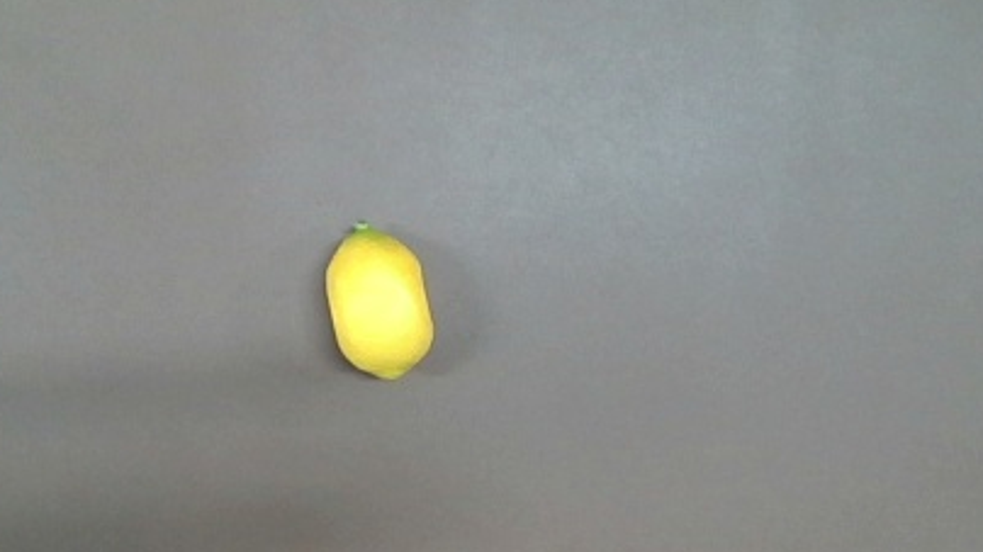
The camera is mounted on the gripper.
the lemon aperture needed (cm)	5.4
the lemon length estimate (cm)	9.0
